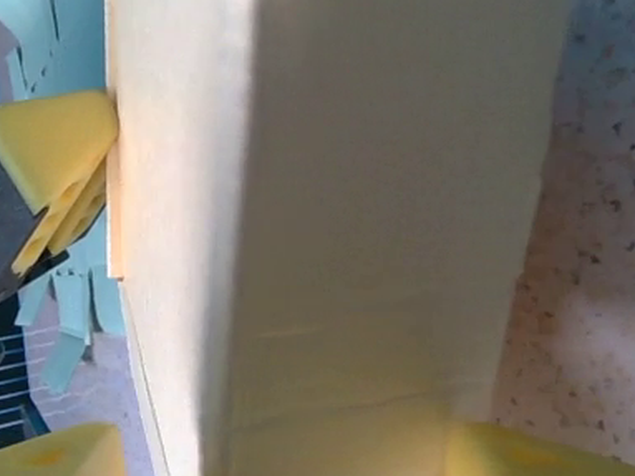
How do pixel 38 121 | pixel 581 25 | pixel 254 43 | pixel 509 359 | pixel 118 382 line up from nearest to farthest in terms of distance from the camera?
pixel 254 43, pixel 581 25, pixel 509 359, pixel 38 121, pixel 118 382

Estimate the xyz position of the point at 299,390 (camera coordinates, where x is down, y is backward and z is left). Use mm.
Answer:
(19, -83, 2)

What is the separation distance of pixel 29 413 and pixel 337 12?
31.76 inches

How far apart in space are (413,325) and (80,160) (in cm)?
13.6

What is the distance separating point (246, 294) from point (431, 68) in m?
0.03

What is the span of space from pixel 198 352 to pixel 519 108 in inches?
1.99

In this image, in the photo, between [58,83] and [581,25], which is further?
[58,83]

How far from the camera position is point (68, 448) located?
0.261 ft

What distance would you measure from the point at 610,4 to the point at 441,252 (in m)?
0.06

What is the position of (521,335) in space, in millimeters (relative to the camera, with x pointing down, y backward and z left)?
(19, -130, -40)

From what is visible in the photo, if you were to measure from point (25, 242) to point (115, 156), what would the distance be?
3.9 centimetres

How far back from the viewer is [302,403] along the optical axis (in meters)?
0.08

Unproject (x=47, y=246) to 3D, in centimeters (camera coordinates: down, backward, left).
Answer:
(0.3, -21.7, 9.3)

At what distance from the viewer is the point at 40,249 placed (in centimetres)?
20.6

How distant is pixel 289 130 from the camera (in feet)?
0.23

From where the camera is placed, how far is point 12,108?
0.592 ft

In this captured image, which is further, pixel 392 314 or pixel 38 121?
pixel 38 121

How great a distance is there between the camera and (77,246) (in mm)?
419

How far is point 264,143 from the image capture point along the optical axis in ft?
0.23

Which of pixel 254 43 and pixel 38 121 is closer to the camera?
pixel 254 43

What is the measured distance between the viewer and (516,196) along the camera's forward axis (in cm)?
8.5

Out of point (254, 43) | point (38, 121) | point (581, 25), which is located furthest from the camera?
point (38, 121)

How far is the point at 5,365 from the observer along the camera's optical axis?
2.538 feet
